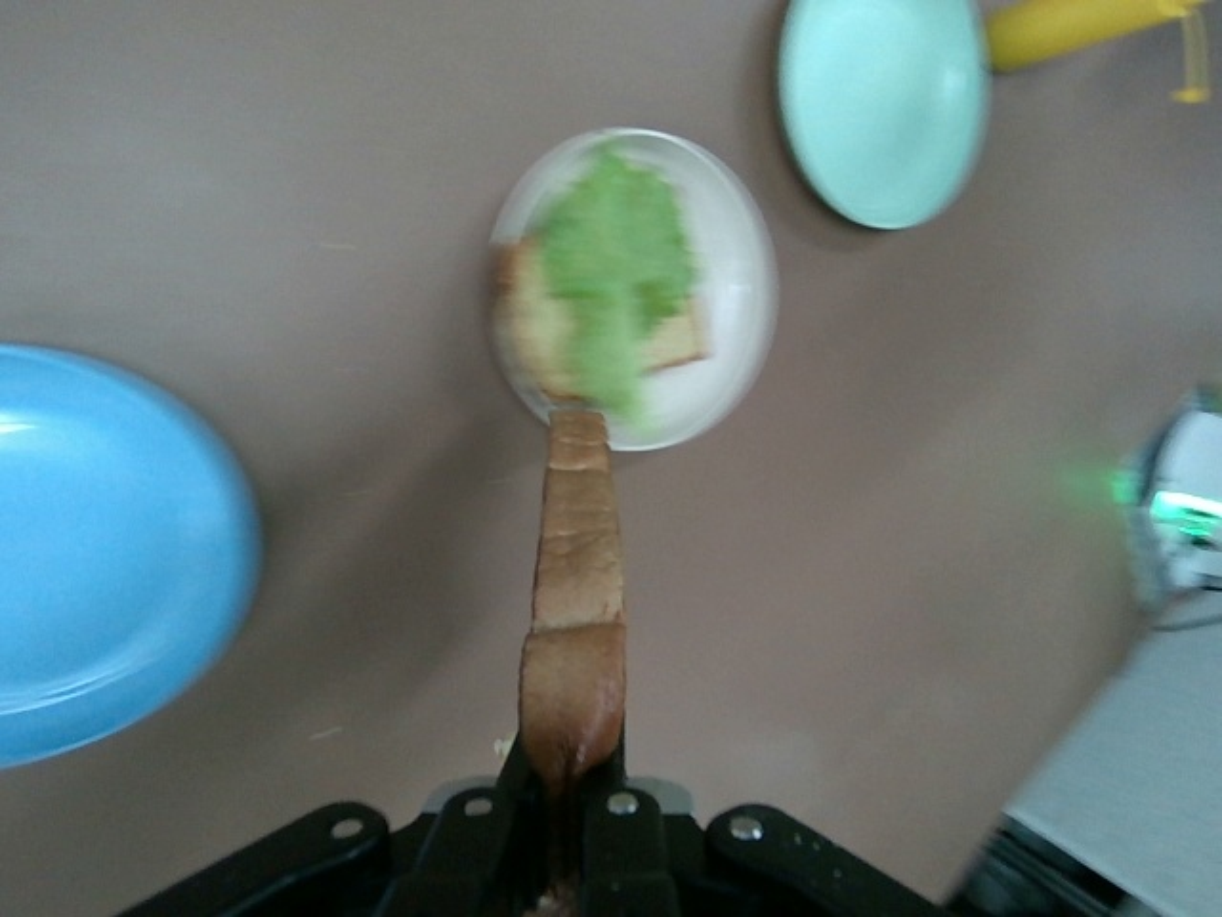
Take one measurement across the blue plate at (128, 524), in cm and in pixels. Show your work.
Physical size: about 18.0 cm
Opposite edges: (129, 373), (129, 723)
Size in the image = 723 - 373 = 350 px
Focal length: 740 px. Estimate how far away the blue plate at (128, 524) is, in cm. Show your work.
Distance from the camera = focal length * physical size / size in the image = 740 * 18.0 / 350 = 38.1 cm
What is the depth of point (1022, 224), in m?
0.68
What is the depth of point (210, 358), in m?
0.39
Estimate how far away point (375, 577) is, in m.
0.45
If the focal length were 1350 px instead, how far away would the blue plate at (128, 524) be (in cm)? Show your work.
Distance from the camera = focal length * physical size / size in the image = 1350 * 18.0 / 350 = 69.4 cm
